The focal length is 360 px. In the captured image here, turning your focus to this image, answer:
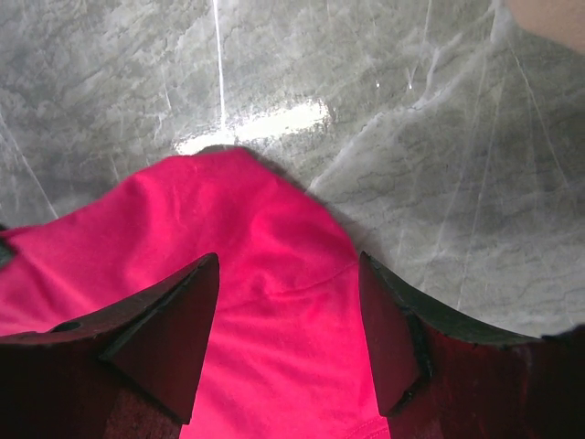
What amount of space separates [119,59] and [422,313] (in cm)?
19.2

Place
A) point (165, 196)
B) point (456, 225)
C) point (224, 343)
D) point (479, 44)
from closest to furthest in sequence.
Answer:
1. point (479, 44)
2. point (456, 225)
3. point (165, 196)
4. point (224, 343)

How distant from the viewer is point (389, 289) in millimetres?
101

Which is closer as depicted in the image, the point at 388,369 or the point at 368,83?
the point at 388,369

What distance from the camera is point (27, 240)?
172mm

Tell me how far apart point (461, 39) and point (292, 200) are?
98mm

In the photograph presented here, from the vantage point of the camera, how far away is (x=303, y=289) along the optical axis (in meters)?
0.18

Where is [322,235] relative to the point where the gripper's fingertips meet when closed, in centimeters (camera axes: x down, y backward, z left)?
(-1.0, -2.5, -1.6)

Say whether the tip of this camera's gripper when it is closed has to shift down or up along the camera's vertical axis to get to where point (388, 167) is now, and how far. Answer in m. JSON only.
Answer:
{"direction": "up", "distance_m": 0.041}

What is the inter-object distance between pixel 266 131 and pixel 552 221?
134mm

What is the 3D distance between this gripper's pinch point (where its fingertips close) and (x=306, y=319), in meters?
0.06

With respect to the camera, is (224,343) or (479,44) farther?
(224,343)

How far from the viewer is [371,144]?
16.3 centimetres

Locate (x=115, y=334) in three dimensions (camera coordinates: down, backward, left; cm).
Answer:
(2.3, -7.0, 3.6)

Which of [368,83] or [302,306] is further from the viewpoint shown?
[302,306]

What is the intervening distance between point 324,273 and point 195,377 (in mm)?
81

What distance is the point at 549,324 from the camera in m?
0.17

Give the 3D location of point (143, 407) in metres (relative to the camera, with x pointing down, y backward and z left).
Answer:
(0.042, -0.079, 0.035)

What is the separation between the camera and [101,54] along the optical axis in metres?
0.19

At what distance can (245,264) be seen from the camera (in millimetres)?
189

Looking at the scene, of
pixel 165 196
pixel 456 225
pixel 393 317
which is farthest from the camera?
pixel 165 196

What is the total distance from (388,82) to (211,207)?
0.335 ft

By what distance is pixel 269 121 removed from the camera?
174mm

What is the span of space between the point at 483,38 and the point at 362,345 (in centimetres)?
14.9

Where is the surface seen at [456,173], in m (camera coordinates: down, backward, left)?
(-0.019, -0.156, -0.069)

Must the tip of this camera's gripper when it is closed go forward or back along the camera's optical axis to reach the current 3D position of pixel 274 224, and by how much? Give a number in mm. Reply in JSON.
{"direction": "forward", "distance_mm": 28}

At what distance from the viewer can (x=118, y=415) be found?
0.07 m
